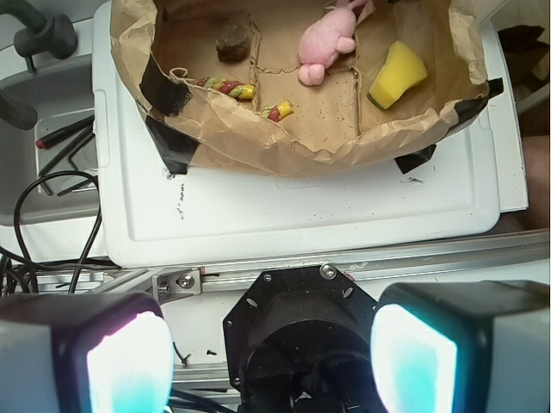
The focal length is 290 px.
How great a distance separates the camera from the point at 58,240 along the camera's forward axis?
0.321 m

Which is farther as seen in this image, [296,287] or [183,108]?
[296,287]

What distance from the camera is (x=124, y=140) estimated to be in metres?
0.315

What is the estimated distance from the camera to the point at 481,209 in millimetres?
290

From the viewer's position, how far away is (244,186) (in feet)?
1.001

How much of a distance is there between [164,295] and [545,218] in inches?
17.57

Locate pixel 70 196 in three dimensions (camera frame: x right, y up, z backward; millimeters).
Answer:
(-254, 19, -364)

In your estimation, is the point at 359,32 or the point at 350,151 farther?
the point at 359,32

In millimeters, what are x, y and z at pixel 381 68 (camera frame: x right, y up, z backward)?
(121, 144, -279)

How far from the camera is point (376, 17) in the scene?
291 millimetres

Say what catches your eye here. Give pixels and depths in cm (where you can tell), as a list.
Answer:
- rope (245, 95)
- bag (284, 143): 15.9 cm

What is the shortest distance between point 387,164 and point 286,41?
6.72 inches

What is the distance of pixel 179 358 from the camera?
1.043 ft

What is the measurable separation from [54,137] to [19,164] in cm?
6.0

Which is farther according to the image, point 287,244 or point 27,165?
point 27,165

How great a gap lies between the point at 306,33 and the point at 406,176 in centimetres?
17.8

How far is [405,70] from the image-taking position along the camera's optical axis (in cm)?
26.4

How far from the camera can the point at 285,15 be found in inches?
11.58
